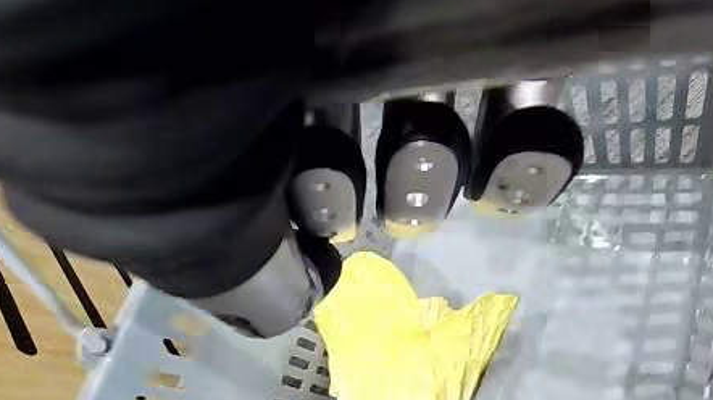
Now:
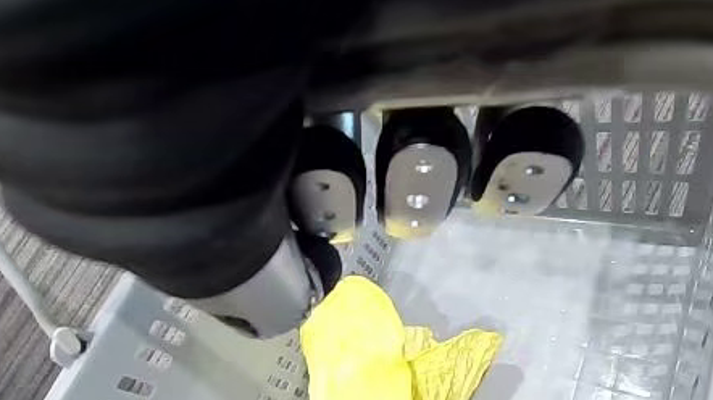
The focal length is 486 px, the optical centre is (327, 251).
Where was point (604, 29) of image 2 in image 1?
on the gripper
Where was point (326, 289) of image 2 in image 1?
on the gripper
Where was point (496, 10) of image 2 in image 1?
on the gripper
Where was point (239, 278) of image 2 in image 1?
on the gripper
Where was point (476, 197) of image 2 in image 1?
on the gripper
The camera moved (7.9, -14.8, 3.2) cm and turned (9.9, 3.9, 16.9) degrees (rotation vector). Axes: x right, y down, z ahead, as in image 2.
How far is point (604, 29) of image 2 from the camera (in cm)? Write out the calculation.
In image 1: it moves with the camera, so can't triangulate
Depth ≈ 5.3 cm
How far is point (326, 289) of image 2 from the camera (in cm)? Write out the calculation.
In image 1: it moves with the camera, so can't triangulate
Depth ≈ 11.5 cm
